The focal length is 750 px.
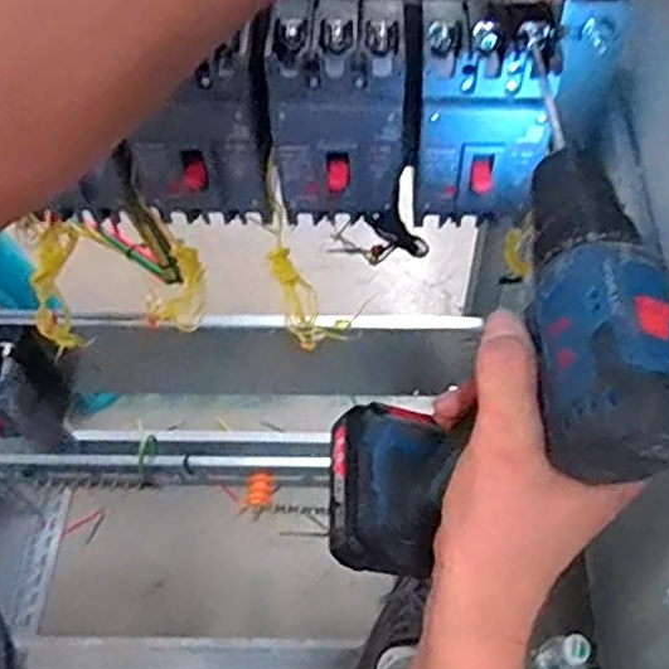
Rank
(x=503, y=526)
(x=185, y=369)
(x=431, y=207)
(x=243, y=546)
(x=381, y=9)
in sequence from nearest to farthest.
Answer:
1. (x=503, y=526)
2. (x=381, y=9)
3. (x=431, y=207)
4. (x=243, y=546)
5. (x=185, y=369)

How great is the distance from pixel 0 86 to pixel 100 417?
1.150m

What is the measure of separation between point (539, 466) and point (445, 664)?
0.090m

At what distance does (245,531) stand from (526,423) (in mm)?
1009

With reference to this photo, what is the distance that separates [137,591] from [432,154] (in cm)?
99.8

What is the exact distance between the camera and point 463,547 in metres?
0.302

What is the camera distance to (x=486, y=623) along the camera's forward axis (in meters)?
0.297

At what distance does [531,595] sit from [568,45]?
0.323 m

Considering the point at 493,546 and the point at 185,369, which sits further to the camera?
the point at 185,369

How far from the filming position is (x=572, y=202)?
32.2cm

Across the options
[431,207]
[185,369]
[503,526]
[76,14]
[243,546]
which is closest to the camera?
[76,14]

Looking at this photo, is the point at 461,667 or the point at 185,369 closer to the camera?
the point at 461,667

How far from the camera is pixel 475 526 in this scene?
30.0 centimetres

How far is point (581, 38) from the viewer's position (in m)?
0.443

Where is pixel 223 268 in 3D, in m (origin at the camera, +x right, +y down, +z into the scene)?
(-0.196, -0.118, 1.363)

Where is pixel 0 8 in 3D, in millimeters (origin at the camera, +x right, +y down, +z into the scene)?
(-101, -100, 238)

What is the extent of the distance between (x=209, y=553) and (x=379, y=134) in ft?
3.134

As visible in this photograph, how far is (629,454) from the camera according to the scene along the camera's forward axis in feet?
0.863

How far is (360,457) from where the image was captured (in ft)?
1.333

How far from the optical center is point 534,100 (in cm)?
40.7

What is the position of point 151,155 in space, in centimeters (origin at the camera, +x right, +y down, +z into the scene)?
(-10.7, -10.6, 45.4)

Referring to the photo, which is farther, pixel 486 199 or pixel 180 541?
pixel 180 541

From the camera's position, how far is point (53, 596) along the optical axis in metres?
1.201
